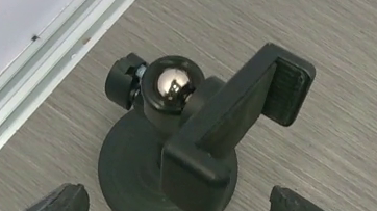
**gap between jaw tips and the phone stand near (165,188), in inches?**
around 0.2in

